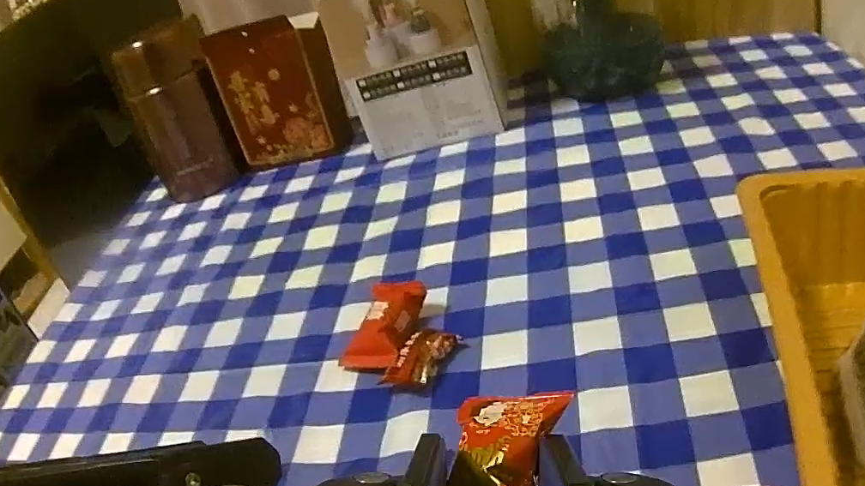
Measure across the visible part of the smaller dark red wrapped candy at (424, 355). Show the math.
True span: about 4.3 cm
Opposite edges: (400, 390), (442, 332)
Apparent span = sqrt((442 - 400)^2 + (390 - 332)^2) = 72 px
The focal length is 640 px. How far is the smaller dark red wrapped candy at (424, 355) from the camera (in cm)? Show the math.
Depth = focal length * true span / apparent span = 640 * 4.3 / 72 = 38.2 cm
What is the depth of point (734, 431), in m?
0.293
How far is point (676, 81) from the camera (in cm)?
61.1
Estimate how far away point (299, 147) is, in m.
0.650
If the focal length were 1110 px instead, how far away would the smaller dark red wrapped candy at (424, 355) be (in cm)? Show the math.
Depth = focal length * true span / apparent span = 1110 * 4.3 / 72 = 66.3 cm
